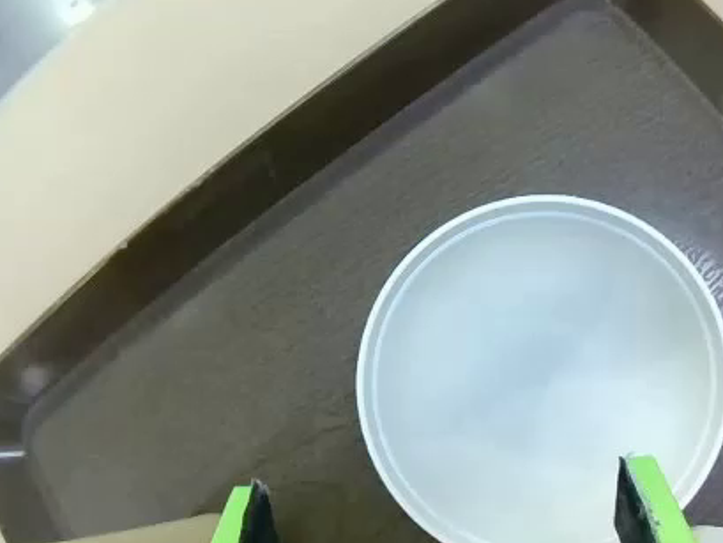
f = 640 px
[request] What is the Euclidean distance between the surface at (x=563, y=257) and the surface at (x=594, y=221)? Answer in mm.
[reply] 20 mm
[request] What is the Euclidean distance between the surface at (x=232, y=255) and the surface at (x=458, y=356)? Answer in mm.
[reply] 106 mm
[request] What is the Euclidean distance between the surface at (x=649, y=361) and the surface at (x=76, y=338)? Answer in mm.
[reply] 242 mm
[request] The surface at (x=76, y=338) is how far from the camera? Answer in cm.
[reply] 27.8 cm
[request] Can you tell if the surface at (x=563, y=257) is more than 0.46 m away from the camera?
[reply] Nope
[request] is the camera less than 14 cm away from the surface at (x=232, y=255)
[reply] Nope
